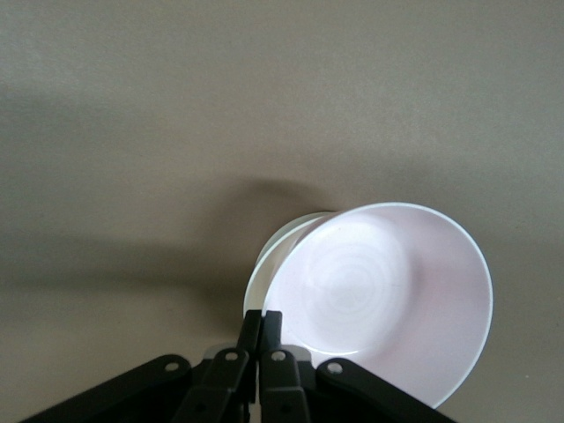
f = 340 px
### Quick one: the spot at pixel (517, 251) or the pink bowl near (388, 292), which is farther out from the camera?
The spot at pixel (517, 251).

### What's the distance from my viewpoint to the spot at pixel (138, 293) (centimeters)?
The camera is 21.6 centimeters from the spot at pixel (138, 293).

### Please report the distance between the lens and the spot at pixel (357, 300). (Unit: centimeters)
That's 19.8 centimeters.

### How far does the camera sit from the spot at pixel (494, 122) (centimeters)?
Depth: 23.4 centimeters.

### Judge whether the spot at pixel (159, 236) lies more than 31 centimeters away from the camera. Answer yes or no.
No.

